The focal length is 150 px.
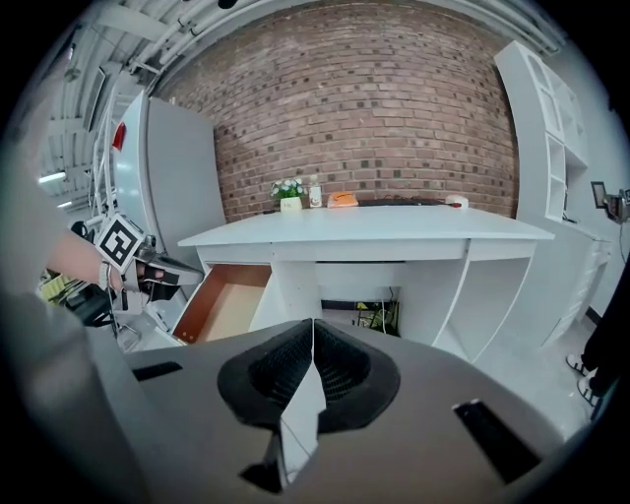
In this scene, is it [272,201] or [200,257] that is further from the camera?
[272,201]

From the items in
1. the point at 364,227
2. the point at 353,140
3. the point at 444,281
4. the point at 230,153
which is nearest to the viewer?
the point at 364,227

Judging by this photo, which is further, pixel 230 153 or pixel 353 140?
pixel 230 153

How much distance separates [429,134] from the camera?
0.59m

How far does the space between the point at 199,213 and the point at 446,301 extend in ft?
4.05

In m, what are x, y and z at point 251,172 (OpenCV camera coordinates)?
(-0.425, -0.507, 0.893)

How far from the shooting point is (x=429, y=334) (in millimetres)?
427

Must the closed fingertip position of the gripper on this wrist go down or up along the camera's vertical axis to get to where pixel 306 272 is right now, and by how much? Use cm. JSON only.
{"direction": "down", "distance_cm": 6.0}

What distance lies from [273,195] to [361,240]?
0.66m

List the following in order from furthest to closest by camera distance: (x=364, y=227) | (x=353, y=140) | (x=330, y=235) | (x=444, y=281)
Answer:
1. (x=353, y=140)
2. (x=444, y=281)
3. (x=364, y=227)
4. (x=330, y=235)

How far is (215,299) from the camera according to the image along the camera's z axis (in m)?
0.50

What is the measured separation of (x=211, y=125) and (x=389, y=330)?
1782mm

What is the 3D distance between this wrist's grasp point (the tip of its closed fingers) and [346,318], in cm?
98.8

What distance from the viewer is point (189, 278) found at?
0.21m

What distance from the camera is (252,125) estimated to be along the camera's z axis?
772 millimetres

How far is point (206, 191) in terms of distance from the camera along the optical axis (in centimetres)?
80.1

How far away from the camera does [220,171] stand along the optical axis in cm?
93.3

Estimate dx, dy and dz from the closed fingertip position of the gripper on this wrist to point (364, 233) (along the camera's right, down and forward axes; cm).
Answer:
(9.8, -8.0, 15.8)

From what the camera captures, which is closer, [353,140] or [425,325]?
[425,325]

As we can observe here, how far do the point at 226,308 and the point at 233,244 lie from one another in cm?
25.3

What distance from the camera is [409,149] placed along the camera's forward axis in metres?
0.66

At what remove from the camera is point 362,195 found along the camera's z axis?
81.1 centimetres

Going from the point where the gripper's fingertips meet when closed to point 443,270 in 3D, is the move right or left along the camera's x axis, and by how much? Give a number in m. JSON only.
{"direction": "right", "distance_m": 0.415}

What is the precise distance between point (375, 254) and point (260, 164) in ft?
2.99

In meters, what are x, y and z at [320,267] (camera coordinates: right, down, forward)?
(0.031, 0.109, 0.855)

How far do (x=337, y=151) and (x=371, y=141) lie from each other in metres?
0.20

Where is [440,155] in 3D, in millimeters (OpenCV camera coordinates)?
(719, -536, 619)
